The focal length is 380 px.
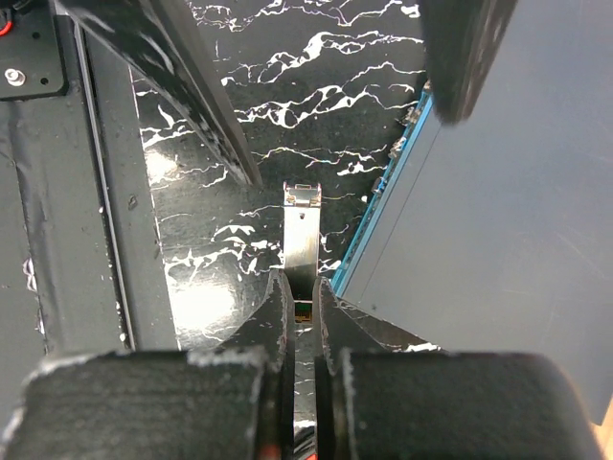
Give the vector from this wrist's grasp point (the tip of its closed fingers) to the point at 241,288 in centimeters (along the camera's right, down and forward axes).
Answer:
(-6.1, 3.1, 19.7)

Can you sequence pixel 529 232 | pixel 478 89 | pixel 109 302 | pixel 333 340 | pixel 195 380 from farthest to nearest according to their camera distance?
1. pixel 529 232
2. pixel 109 302
3. pixel 478 89
4. pixel 333 340
5. pixel 195 380

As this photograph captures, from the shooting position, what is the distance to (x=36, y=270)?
31.4 cm

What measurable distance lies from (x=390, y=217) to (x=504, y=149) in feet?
0.433

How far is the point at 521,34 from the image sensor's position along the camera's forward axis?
0.359m

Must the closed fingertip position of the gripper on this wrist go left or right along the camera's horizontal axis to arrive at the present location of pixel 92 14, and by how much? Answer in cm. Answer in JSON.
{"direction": "left", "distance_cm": 3.7}

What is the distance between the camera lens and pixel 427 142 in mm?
337

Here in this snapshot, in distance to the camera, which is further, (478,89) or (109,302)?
(109,302)

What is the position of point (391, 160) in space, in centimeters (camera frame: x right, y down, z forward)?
(7.9, -7.2, 36.6)

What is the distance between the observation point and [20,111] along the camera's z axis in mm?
318

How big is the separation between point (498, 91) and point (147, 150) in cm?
33.1

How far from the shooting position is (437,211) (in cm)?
33.6

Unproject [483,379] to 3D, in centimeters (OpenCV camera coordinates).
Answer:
(1.5, 1.2, 3.2)

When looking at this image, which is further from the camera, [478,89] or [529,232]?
[529,232]

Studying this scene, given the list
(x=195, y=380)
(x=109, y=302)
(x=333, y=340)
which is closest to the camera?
(x=195, y=380)

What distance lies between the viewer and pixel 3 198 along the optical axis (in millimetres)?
311

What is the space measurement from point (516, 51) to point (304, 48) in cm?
20.5

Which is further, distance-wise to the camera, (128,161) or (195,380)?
(128,161)

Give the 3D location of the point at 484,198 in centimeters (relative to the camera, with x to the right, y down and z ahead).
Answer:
(16.0, -3.2, 34.4)

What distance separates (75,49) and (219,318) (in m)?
0.272

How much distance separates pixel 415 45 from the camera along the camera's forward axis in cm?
38.6

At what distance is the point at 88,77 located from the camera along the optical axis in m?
0.331

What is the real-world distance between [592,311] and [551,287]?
0.167 ft

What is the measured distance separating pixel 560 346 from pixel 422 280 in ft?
0.503

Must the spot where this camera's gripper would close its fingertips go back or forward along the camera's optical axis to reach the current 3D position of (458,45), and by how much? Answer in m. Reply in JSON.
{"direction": "back", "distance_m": 0.055}

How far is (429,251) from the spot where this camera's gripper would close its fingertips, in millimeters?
212

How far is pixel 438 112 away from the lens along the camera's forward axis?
117 mm
